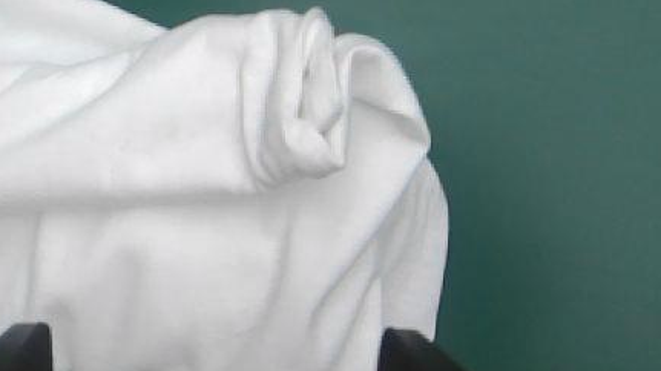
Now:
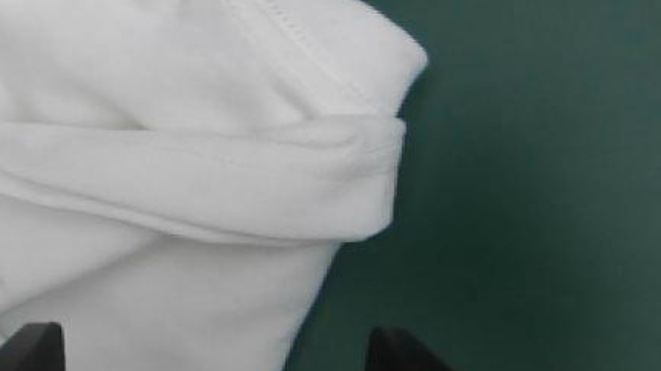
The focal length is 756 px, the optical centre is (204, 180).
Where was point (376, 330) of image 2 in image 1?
on the gripper
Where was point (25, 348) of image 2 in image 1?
on the gripper
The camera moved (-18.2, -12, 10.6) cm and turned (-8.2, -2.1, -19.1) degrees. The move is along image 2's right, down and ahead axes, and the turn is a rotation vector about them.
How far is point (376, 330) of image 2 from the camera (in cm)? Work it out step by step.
Match in image 1: it moves with the camera, so can't triangulate
Estimated depth ≈ 11.8 cm
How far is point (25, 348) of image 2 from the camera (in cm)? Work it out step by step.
Match in image 1: it moves with the camera, so can't triangulate
Estimated depth ≈ 10.7 cm
